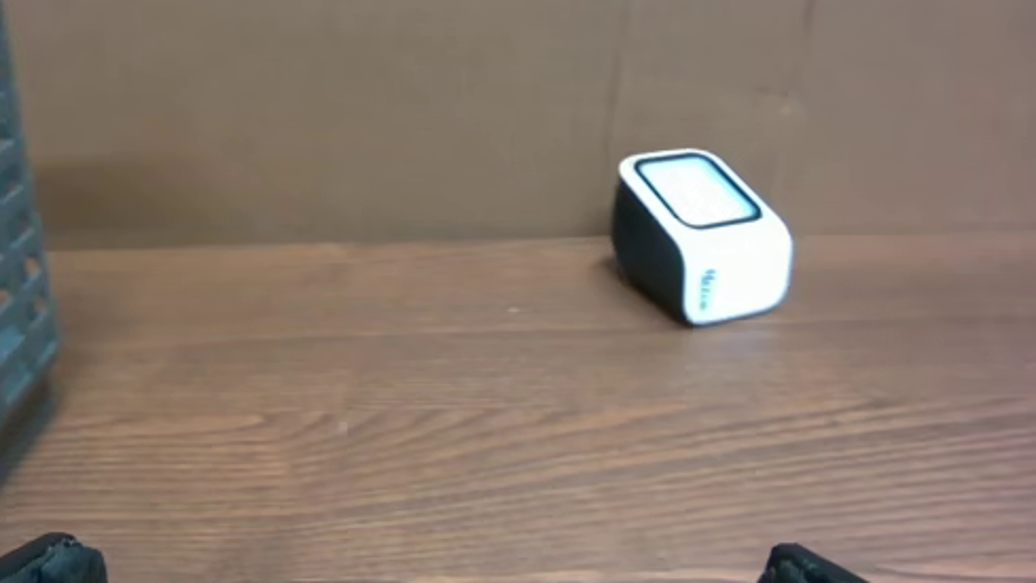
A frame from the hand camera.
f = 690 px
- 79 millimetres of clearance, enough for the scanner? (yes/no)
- no
